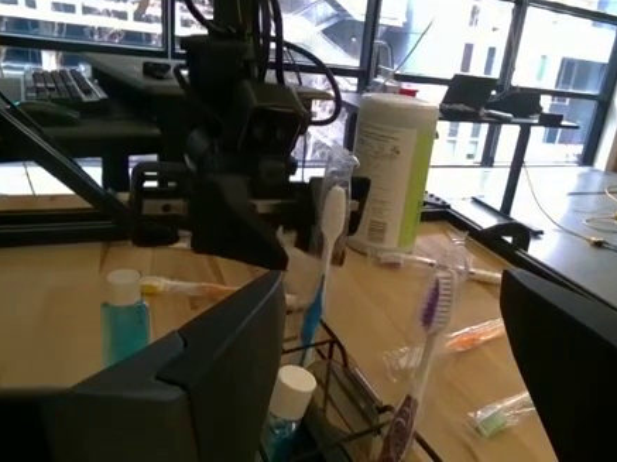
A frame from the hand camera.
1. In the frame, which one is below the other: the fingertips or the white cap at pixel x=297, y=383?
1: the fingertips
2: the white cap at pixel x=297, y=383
2
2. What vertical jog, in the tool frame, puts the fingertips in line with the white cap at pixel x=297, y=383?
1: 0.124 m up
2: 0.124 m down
2
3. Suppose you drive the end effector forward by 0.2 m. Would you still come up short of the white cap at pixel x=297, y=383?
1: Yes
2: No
2
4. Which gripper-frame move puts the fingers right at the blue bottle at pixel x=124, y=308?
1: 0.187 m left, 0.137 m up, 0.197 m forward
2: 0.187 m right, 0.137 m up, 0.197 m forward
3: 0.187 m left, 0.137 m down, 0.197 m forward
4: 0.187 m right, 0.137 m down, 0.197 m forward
3
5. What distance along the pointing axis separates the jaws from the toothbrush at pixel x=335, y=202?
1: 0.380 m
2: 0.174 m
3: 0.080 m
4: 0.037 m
2
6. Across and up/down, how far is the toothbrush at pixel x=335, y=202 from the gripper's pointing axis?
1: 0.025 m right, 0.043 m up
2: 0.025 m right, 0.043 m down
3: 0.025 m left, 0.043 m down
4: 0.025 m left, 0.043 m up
3
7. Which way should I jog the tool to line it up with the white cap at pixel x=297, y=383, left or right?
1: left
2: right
1
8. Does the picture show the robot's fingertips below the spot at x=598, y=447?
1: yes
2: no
2
